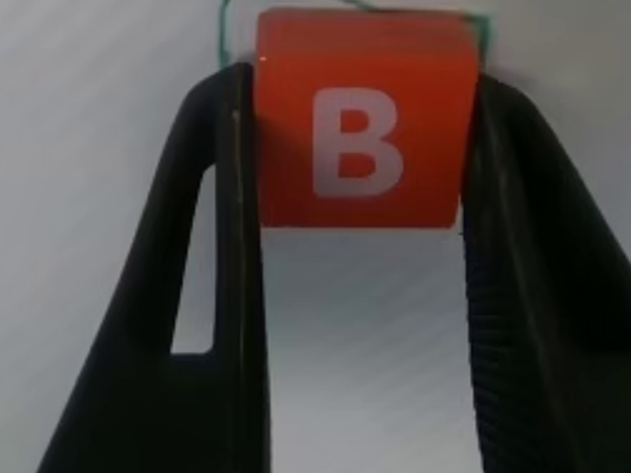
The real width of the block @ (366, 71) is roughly 3 cm.
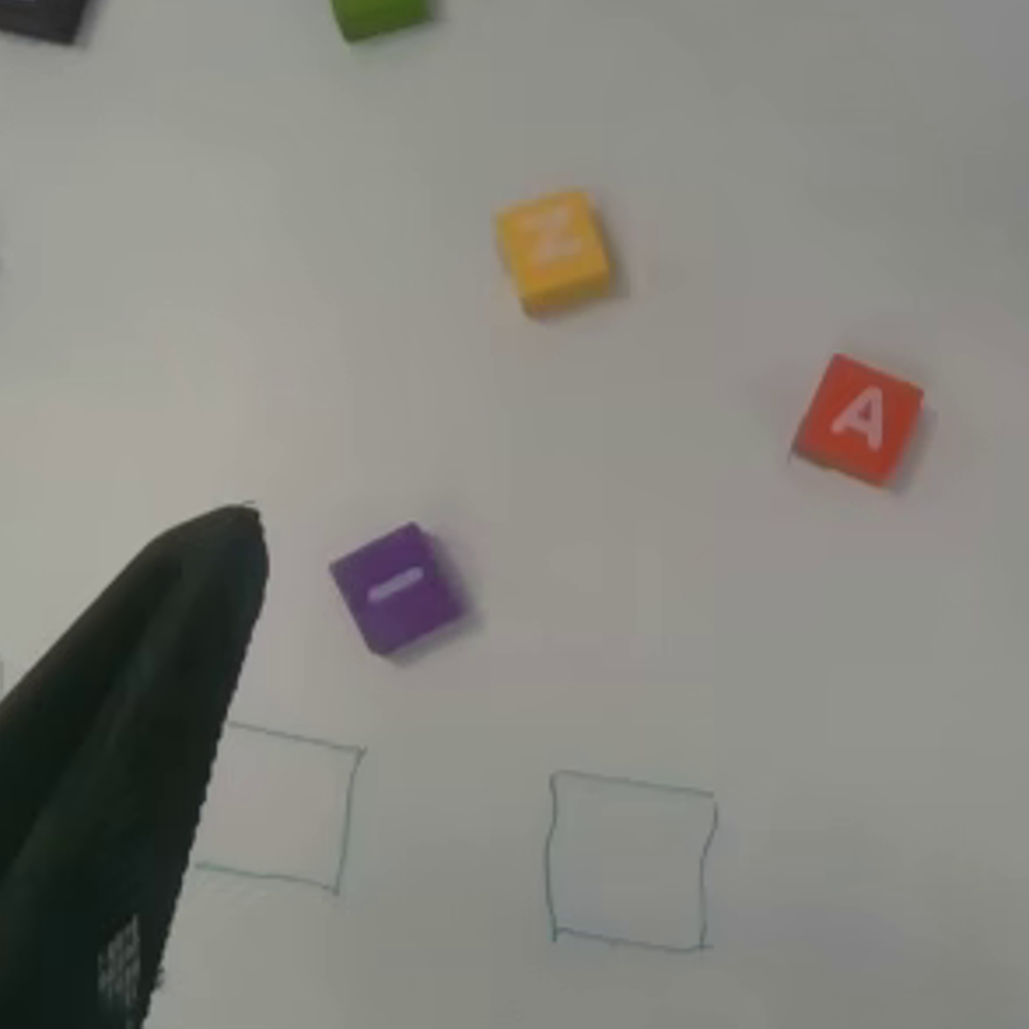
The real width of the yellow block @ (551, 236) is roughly 3 cm.
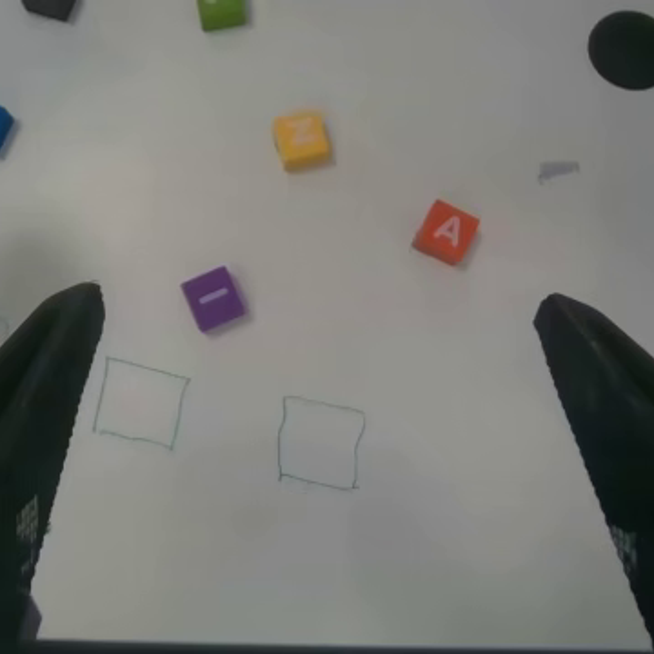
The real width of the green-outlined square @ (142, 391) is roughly 5 cm.
